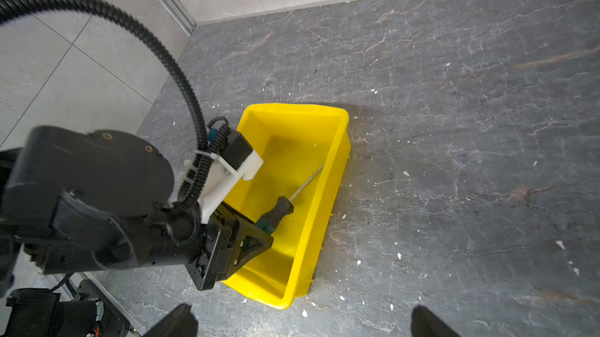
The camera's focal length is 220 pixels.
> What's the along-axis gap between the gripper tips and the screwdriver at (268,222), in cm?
19.2 centimetres
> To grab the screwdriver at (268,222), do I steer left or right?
Left
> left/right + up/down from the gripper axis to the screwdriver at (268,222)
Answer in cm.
Left: 4.6 centimetres and down: 9.0 centimetres
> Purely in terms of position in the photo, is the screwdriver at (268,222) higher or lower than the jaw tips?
Higher
